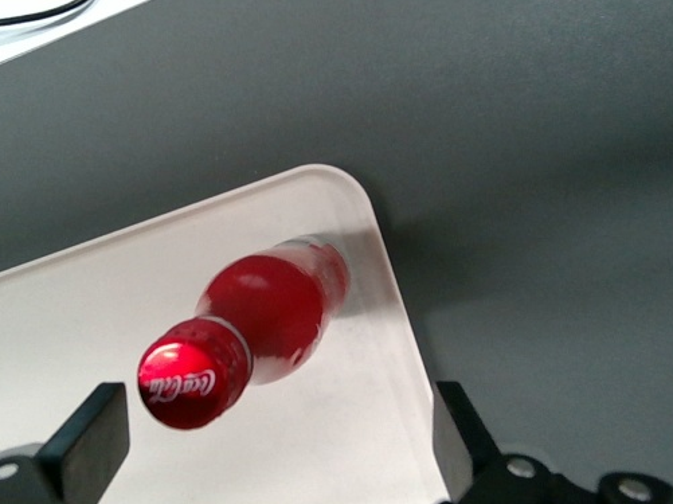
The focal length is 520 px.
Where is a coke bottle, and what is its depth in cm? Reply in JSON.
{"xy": [261, 321], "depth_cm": 17.2}
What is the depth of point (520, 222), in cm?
29.6
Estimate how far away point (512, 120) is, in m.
0.294
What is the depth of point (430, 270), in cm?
30.5
